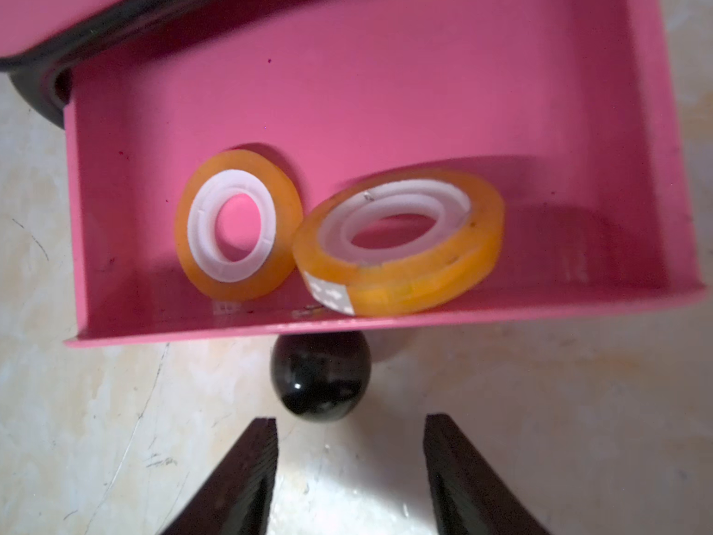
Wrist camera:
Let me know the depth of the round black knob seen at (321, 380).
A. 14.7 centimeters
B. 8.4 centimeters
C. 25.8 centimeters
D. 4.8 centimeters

B

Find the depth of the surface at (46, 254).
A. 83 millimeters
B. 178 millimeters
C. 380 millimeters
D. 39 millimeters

B

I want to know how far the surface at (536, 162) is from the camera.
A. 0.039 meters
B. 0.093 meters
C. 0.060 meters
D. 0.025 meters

B

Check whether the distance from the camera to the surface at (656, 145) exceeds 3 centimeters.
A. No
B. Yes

B

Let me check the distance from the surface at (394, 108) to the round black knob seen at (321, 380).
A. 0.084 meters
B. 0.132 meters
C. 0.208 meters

A

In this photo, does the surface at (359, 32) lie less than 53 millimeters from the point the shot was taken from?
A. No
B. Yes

A

